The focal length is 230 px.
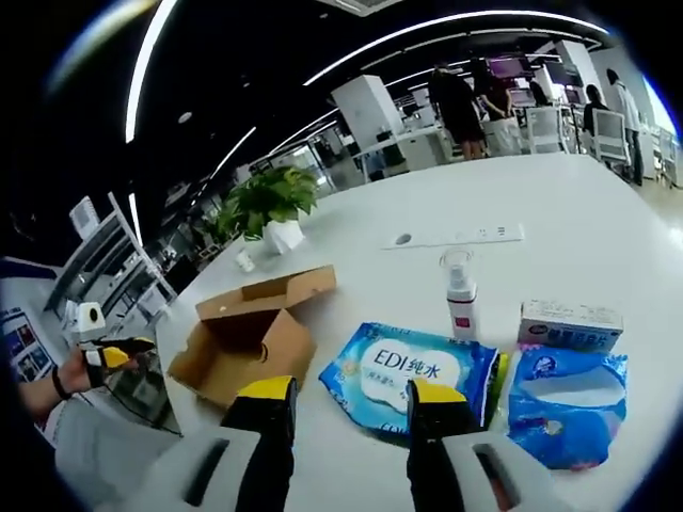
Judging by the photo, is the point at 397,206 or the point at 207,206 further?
the point at 207,206

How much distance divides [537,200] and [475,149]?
234.7cm

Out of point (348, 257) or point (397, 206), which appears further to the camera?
point (397, 206)

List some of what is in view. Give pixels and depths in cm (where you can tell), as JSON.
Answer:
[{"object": "blue wet-wipe pack", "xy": [411, 371], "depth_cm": 20.6}, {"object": "small white carton", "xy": [571, 320]}, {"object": "table", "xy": [555, 219]}, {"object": "box", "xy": [248, 337], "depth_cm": 39.0}, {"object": "pump bottle", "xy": [460, 299], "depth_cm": 18.5}]

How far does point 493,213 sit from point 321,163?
6.129 m

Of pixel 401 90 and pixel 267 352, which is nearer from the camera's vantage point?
pixel 267 352

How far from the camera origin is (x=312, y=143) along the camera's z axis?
542.5cm

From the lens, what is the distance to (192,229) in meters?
4.627

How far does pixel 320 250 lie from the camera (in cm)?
64.7

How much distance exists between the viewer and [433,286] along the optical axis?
334 millimetres

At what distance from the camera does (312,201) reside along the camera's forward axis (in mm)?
674

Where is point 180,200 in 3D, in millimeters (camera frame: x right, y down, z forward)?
(-4414, -1952, 4407)

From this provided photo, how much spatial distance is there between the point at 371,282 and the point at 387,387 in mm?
235

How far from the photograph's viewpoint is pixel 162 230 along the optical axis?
162.67 inches

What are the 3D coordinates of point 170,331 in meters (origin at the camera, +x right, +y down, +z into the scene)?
(-0.846, 0.264, 0.784)

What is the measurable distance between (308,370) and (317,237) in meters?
0.523

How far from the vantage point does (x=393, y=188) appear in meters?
0.843

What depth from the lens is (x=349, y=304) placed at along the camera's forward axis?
0.392m
